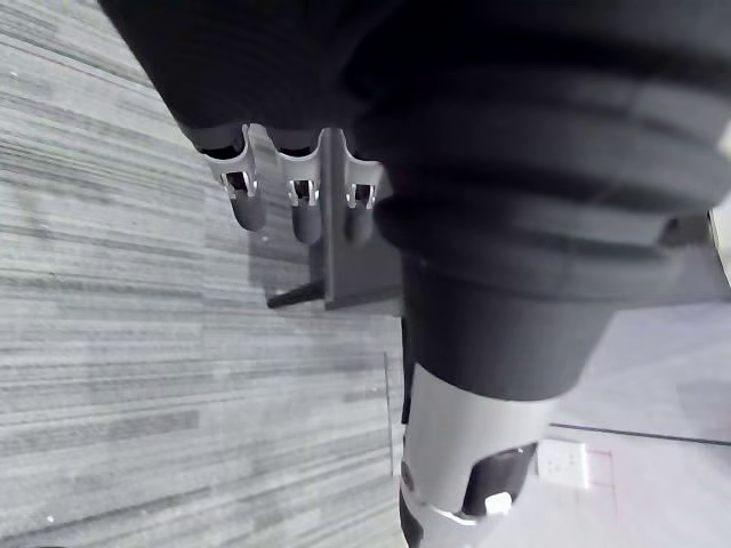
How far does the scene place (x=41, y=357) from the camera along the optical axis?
1.438ft

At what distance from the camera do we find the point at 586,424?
25.34 inches

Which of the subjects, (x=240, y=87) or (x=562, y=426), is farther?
(x=562, y=426)

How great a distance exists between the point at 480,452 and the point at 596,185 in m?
0.050

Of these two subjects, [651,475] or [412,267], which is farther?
[651,475]

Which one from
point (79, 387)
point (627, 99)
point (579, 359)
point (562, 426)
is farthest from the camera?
point (562, 426)

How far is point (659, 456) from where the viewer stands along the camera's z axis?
56.4cm

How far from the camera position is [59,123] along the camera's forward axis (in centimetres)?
47.5

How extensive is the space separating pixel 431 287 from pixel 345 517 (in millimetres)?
847

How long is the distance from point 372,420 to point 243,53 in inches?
33.21

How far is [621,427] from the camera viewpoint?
0.604 meters

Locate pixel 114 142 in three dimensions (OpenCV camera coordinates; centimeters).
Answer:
(-38.9, -21.6, 51.8)

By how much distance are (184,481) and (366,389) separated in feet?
1.307

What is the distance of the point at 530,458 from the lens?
78 millimetres

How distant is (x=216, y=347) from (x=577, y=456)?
690 mm

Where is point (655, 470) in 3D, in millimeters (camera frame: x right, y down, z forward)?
(463, 305, 566)

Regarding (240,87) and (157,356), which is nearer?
(240,87)

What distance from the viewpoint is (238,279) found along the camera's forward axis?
62.8 cm

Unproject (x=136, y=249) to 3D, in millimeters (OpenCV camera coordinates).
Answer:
(-360, -55, 523)

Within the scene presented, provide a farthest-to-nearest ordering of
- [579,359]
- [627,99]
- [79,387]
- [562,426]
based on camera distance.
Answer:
1. [562,426]
2. [79,387]
3. [579,359]
4. [627,99]

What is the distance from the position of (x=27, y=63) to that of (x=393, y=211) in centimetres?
67.8

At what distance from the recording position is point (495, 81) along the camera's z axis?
46 millimetres

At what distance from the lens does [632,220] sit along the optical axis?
0.053 metres
